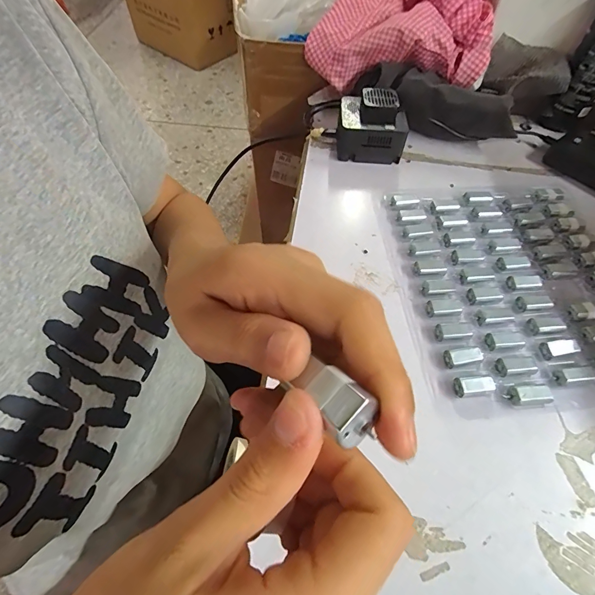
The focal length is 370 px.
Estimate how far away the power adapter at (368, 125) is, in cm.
45.1
